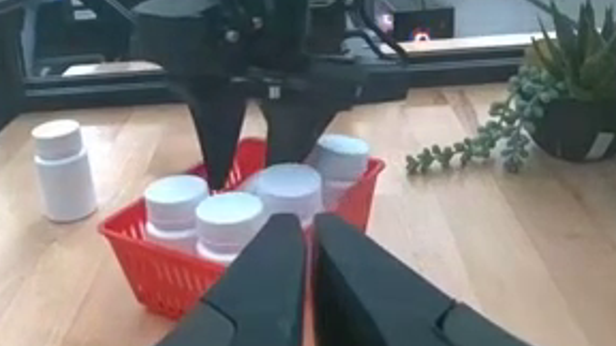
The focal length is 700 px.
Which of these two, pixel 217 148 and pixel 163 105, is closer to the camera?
pixel 217 148

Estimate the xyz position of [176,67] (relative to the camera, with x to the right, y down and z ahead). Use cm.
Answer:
(-7.2, -5.8, 37.0)

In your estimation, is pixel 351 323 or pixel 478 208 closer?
pixel 351 323

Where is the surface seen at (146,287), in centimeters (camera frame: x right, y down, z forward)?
(-9.4, 6.6, 39.6)

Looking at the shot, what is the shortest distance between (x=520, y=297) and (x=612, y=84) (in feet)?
0.666

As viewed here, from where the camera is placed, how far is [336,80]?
1.194 ft

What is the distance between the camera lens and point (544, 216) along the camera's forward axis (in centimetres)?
49.0

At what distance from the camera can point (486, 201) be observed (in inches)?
20.22

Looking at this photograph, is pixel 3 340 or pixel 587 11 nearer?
pixel 3 340

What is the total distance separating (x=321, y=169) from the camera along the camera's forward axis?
41.0 centimetres

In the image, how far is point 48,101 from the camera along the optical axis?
76.7cm

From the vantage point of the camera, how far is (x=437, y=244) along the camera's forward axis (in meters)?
0.465

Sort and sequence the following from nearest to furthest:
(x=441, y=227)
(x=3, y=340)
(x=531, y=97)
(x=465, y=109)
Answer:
(x=3, y=340) < (x=441, y=227) < (x=531, y=97) < (x=465, y=109)

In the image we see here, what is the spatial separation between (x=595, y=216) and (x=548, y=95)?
10.2cm

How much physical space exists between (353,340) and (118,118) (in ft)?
2.246

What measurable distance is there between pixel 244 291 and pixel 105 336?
34.1 cm

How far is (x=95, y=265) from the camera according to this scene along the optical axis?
0.461 meters

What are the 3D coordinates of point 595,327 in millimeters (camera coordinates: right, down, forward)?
(149, 81, 382)

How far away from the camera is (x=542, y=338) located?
0.376m

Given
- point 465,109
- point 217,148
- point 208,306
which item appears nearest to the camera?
point 208,306

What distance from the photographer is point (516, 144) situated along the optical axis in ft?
1.854

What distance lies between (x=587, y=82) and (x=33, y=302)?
0.416 m

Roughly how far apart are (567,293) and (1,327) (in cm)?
32.9
